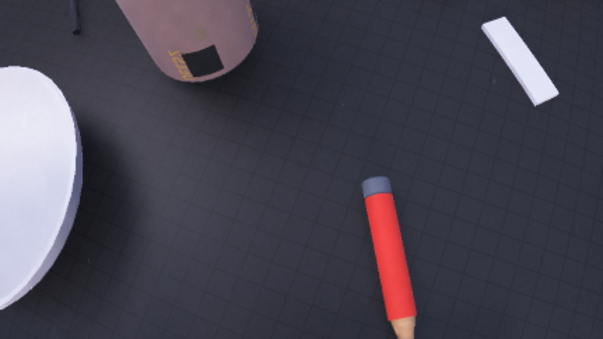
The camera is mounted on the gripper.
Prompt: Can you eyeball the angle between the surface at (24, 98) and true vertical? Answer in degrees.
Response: 40 degrees.

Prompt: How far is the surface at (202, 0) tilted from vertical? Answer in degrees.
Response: 0 degrees.

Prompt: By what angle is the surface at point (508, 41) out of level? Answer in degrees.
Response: 0 degrees.

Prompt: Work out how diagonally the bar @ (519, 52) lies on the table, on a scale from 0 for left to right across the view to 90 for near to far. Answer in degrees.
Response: 66 degrees.

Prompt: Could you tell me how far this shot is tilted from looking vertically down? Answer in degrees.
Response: 20 degrees.

